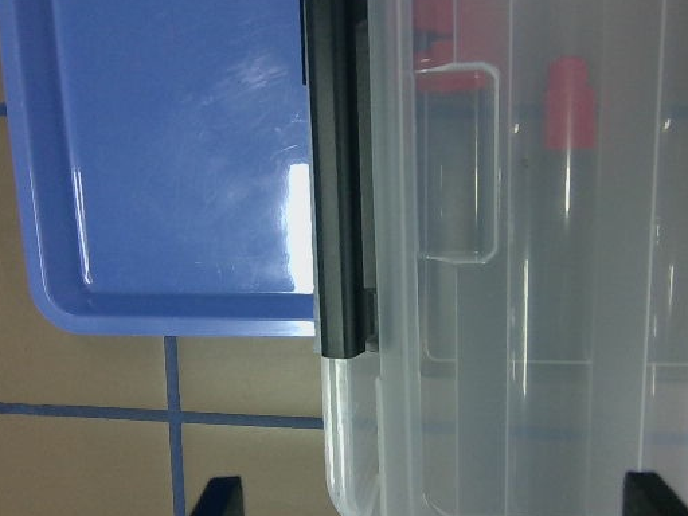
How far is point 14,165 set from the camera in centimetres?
45.1

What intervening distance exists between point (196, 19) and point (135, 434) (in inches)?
12.67

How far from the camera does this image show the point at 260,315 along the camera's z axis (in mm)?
453

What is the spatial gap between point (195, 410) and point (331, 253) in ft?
0.912

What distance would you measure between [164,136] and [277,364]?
0.616ft

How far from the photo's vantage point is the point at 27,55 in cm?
44.0

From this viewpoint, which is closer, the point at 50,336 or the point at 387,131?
the point at 387,131

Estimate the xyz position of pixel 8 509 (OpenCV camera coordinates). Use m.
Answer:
(-0.284, 0.214, 0.542)

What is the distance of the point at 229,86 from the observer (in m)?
0.444

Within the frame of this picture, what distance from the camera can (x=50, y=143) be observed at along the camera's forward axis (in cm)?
45.8

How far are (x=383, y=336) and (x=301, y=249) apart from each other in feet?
0.606

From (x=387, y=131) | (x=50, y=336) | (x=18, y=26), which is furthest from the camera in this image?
(x=50, y=336)

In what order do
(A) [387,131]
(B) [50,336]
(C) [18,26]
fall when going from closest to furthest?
(A) [387,131] → (C) [18,26] → (B) [50,336]

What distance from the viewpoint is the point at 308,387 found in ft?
1.576

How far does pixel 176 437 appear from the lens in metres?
0.505

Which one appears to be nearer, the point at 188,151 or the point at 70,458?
the point at 188,151

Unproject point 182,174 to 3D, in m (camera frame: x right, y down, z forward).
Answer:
(-0.117, -0.061, 0.461)

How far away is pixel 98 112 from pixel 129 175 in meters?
0.049

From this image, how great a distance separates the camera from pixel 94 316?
0.465 m

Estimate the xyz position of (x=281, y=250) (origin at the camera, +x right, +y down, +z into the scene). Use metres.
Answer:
(-0.046, -0.005, 0.460)

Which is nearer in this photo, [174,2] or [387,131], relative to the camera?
[387,131]

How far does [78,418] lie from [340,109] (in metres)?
0.381

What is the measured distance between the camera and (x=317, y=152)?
0.878ft
